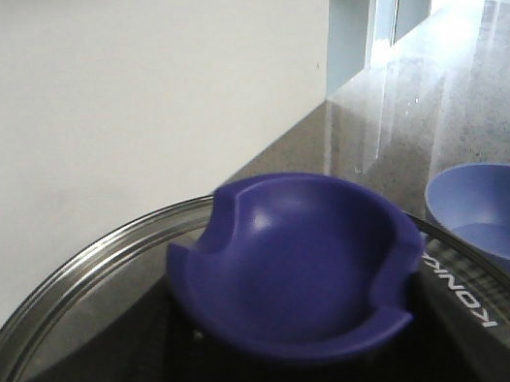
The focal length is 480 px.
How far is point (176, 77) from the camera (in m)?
0.446
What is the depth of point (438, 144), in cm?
64.5
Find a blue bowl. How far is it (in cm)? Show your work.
Pixel: (296, 271)
Edge pixels: (170, 246), (404, 286)
Size in pixels = sqrt((404 - 170)**2 + (286 - 246)**2) = 237 px
True size ~ 5.5 cm
Distance = focal length * true size / size in pixels = 480 * 5.5 / 237 = 11.1 cm
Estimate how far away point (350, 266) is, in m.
0.122
